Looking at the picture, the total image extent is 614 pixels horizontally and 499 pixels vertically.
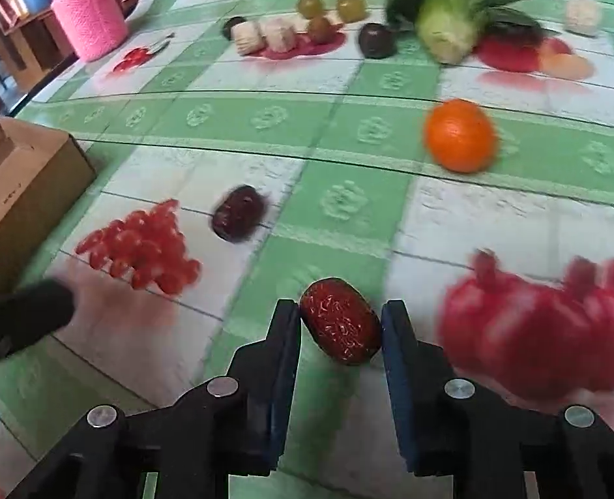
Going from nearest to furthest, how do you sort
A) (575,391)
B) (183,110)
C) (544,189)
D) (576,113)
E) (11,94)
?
(575,391) < (544,189) < (576,113) < (183,110) < (11,94)

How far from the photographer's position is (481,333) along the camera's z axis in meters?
0.13

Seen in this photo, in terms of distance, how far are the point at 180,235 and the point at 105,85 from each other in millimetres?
266

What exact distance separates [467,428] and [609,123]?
205 millimetres

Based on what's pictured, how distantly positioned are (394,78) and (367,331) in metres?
0.18

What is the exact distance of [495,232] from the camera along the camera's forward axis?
0.512 ft

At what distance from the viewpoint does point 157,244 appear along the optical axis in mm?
198

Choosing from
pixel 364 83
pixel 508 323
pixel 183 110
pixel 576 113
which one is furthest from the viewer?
pixel 183 110

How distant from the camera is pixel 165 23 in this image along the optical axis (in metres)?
0.43

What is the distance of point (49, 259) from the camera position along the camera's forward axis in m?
0.21

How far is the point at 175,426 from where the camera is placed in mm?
66

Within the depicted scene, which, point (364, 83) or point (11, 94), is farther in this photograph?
point (11, 94)

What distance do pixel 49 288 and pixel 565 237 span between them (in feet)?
0.65

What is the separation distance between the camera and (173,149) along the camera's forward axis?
0.24 m

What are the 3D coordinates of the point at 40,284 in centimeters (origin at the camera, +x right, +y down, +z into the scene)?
(-8.8, 1.4, 11.1)

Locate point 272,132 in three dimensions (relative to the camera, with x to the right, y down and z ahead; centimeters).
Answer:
(-2.1, -6.9, 22.9)

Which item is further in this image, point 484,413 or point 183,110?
point 183,110

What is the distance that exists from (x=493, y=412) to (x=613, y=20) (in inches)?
14.35

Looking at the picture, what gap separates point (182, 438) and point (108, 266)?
0.16 m

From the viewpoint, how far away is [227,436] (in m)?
0.07

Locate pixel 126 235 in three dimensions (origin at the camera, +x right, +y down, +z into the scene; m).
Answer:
(-0.101, -0.006, 0.209)

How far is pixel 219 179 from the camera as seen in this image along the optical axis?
215mm

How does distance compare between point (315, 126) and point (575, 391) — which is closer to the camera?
point (575, 391)
